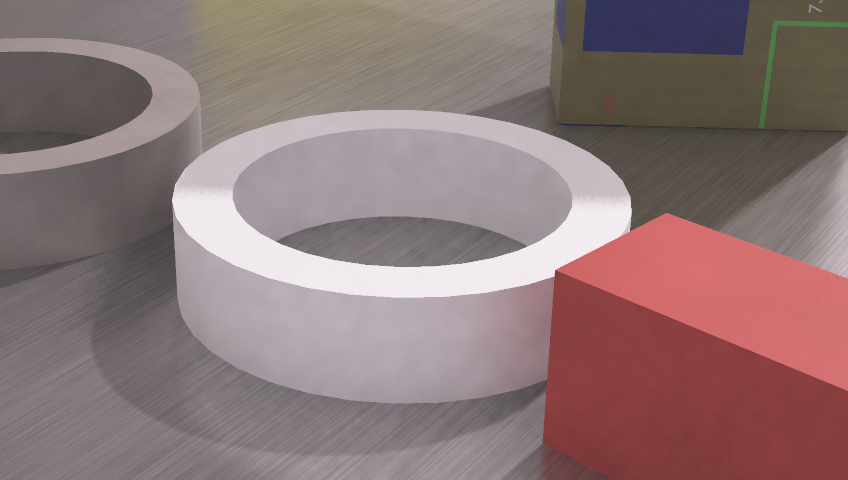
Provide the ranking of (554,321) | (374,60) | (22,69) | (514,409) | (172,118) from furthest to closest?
(374,60), (22,69), (172,118), (514,409), (554,321)

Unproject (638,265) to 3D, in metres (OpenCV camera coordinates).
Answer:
(0.039, 0.005, 0.267)

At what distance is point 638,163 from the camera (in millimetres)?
407

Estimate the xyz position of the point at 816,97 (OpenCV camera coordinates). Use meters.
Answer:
(0.115, -0.042, 0.427)

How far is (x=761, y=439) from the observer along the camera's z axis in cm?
24.3

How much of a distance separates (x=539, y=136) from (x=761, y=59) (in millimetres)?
98

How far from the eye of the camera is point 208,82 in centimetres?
45.8

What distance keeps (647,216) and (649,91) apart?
0.06 m

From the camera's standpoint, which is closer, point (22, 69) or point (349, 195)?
point (349, 195)

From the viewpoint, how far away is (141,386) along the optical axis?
29.5 centimetres

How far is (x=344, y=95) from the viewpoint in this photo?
451 mm

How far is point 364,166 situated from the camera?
36.4cm

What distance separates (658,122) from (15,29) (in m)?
0.21

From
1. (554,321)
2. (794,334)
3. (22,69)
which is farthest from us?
(22,69)

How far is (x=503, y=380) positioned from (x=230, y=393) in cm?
5.5

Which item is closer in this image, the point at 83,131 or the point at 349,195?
the point at 349,195

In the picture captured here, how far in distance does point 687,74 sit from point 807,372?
0.20 m

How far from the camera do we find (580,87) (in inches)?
16.79

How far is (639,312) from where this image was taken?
253mm

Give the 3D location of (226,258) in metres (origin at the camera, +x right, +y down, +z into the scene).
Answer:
(-0.040, 0.004, 0.295)

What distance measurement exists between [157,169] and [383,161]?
5.6 centimetres

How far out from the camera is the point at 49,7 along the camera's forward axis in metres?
0.49
